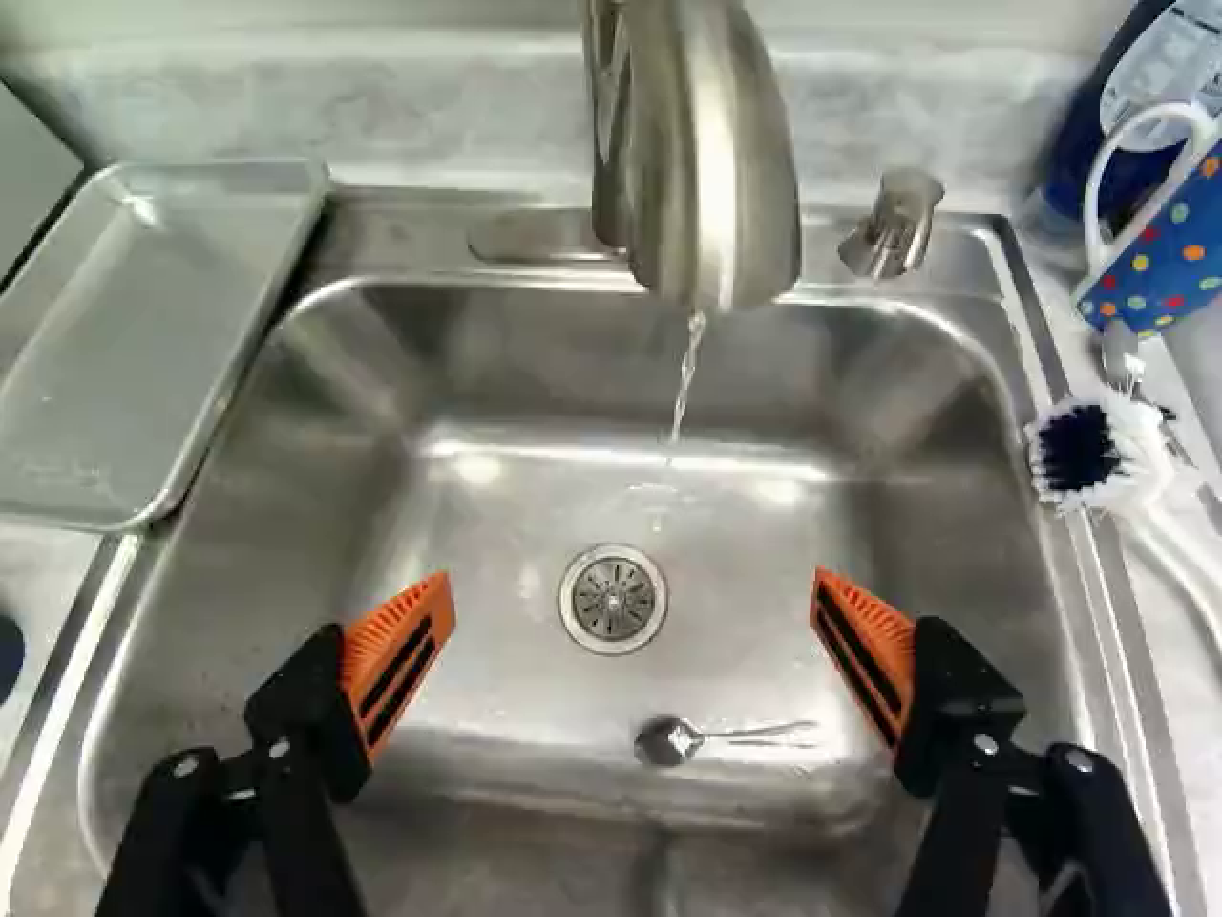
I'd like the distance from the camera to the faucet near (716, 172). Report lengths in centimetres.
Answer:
12.0 centimetres
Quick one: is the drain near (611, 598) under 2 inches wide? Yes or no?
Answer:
no
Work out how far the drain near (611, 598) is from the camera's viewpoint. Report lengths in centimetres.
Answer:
47.8 centimetres
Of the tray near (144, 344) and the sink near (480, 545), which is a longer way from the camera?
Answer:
the sink
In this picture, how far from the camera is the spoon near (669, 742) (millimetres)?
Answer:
427 millimetres
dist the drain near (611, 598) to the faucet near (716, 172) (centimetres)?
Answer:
41.6 centimetres
